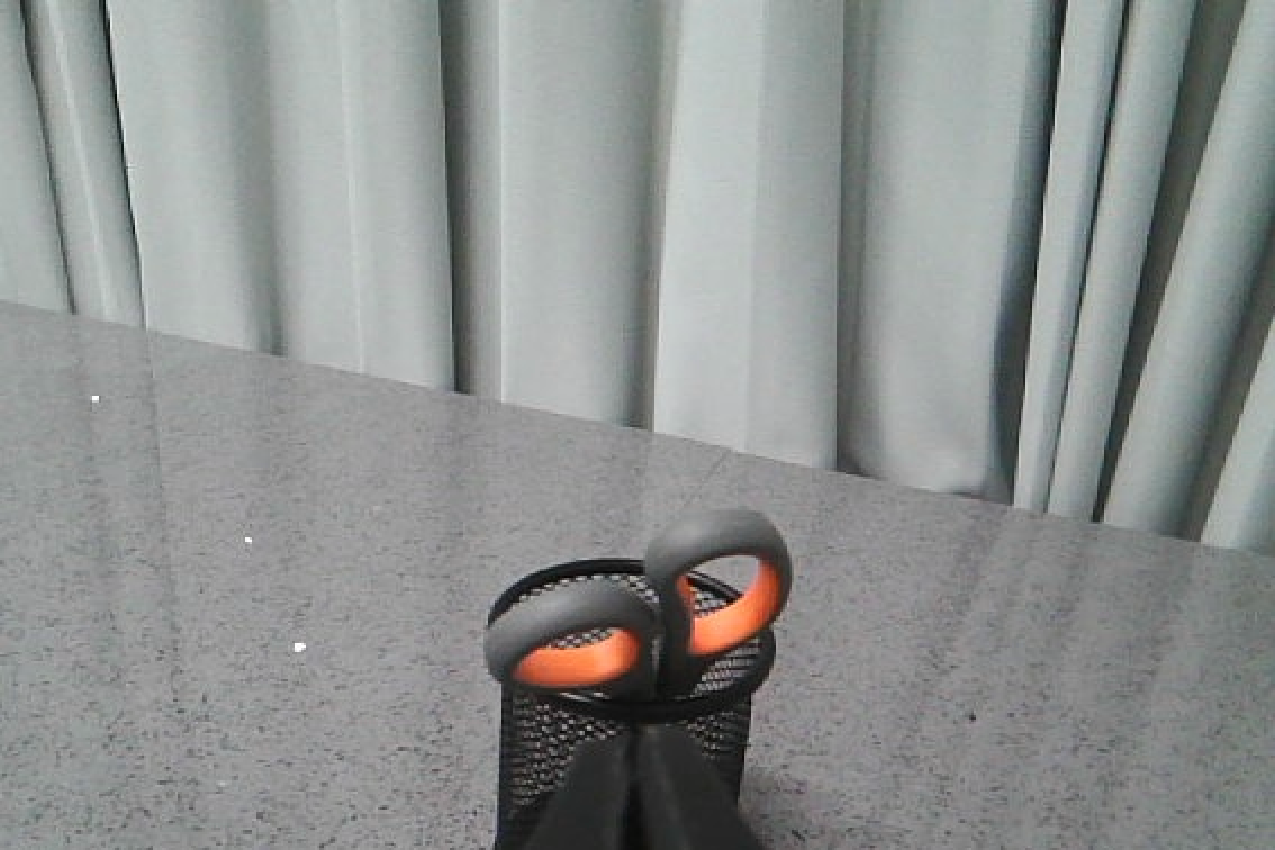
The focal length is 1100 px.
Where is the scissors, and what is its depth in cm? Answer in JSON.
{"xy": [612, 624], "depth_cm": 28.3}
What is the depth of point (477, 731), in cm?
43.5
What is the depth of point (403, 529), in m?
0.590
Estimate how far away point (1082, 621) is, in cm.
56.2
